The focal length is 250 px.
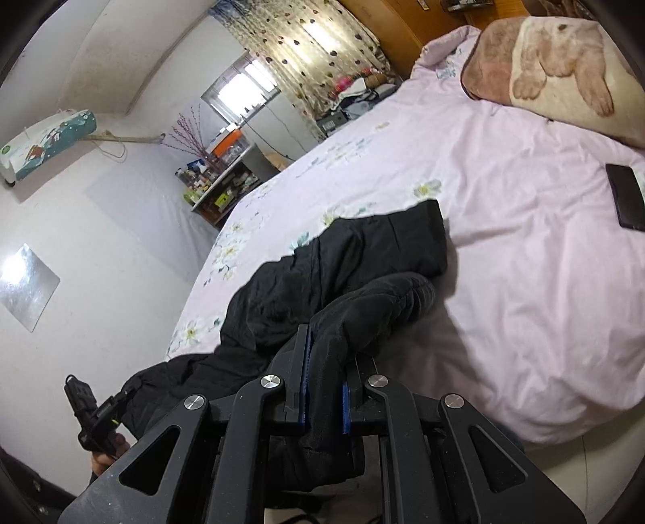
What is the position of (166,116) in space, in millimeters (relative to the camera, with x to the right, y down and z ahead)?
(-1490, -1491, 1718)

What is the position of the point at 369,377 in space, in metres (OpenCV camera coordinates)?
(0.017, 0.037, 0.080)

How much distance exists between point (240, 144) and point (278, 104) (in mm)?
492

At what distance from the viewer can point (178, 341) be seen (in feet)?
2.461

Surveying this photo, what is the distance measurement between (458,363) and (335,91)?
192.0 centimetres

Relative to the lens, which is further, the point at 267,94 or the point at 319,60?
the point at 267,94

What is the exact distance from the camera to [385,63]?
55.42 inches

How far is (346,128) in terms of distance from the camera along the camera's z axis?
1.161m

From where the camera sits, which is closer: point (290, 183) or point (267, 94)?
point (290, 183)

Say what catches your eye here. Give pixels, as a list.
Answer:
- dark phone (625, 197)

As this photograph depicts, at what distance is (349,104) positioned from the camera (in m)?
1.535

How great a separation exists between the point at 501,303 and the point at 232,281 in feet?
2.508

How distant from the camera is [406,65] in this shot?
1233 mm

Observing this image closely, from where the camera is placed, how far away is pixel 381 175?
2.072 ft

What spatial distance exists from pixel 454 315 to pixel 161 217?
206.3 cm

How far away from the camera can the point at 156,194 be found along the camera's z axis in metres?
1.687

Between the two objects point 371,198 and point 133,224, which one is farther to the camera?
point 133,224

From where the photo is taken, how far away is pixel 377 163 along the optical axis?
2.253ft
